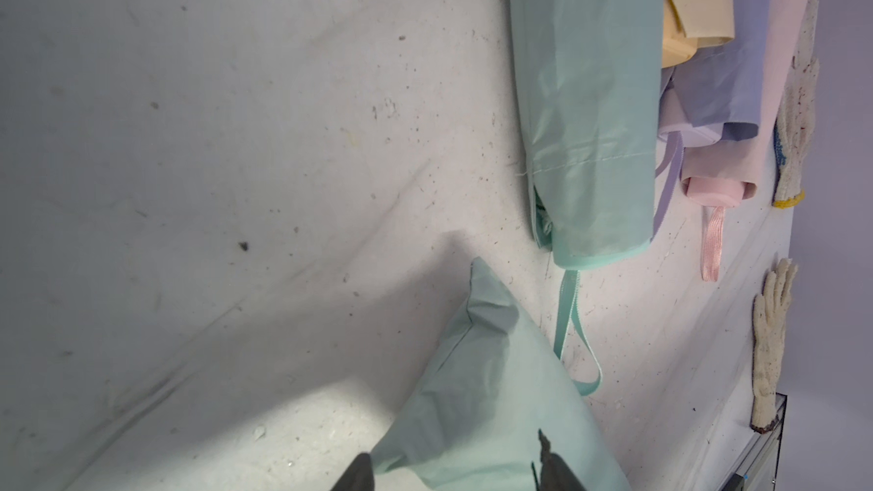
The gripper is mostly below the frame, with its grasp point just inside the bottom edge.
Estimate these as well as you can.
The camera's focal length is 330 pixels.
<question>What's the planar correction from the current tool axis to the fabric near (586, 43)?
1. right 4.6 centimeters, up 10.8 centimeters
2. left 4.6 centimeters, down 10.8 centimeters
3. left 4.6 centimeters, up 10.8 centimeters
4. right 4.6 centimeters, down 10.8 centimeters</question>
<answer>1</answer>
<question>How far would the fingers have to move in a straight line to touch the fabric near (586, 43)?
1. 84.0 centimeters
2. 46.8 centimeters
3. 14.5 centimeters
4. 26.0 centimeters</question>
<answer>3</answer>
